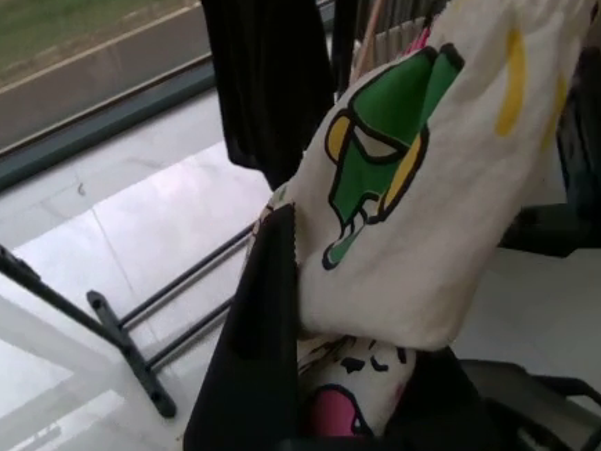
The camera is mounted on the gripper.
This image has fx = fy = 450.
For this image, determine the depth of pixel (151, 187).
Approx. 4.6 feet

For this image, determine the depth of pixel (50, 18).
Approx. 3.8 feet

For this image, determine the depth of pixel (127, 53).
Approx. 4.5 feet

For this image, determine the depth of pixel (137, 295).
Approx. 4.0 feet

For this image, determine the depth of pixel (148, 154).
Approx. 4.8 feet

For this image, determine the depth of pixel (180, 183).
Approx. 4.6 feet

Using depth, how far is pixel (151, 187) from pixel (60, 275)?
Approx. 1.2 feet

how far away is pixel (137, 295) from pixel (180, 183)
Approx. 1.3 feet

